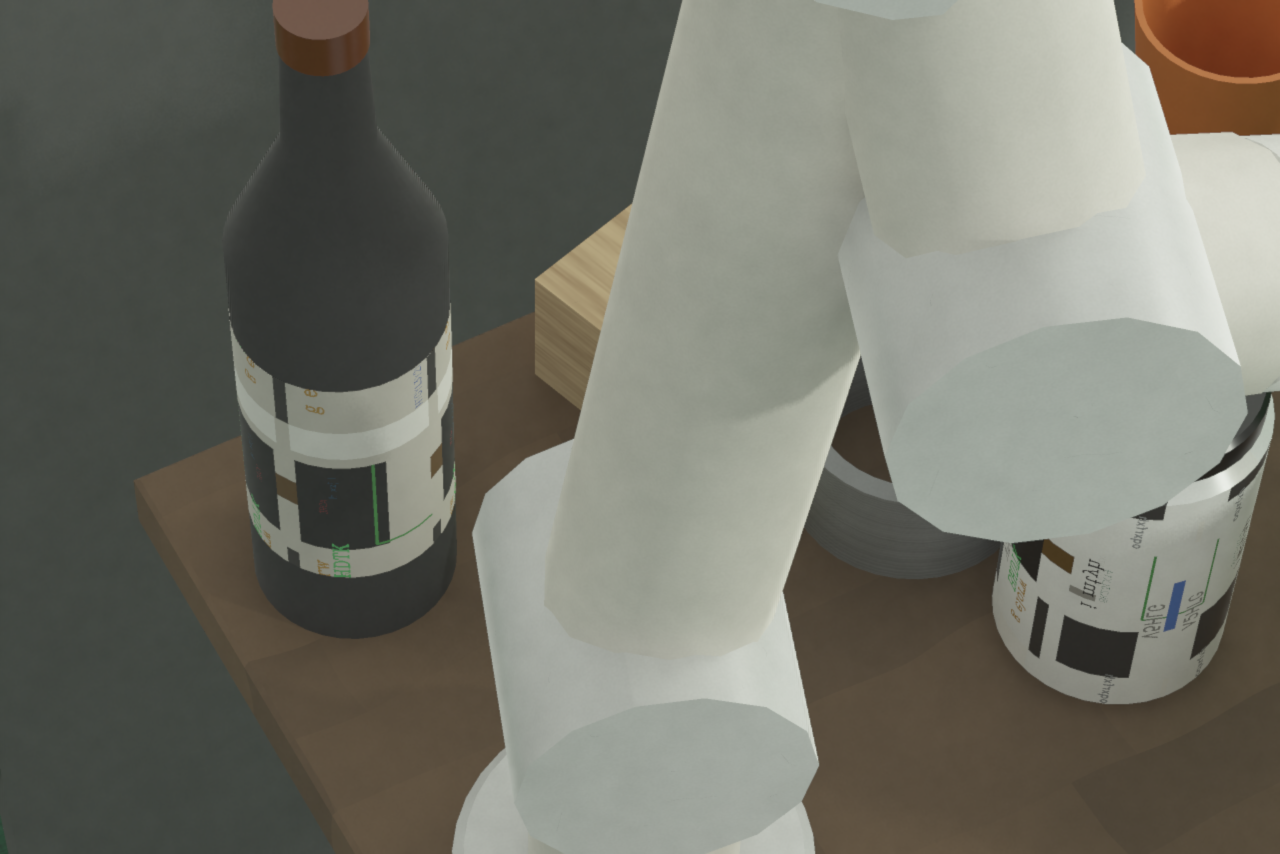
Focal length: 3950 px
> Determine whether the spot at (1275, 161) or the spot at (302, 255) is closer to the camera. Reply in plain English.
The spot at (1275, 161).
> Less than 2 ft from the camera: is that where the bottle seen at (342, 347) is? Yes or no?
no
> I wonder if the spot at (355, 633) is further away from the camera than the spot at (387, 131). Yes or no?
no
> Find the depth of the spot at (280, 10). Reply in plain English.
That's 4.1 ft.
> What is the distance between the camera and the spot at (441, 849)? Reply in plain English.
Close to 4.6 ft.
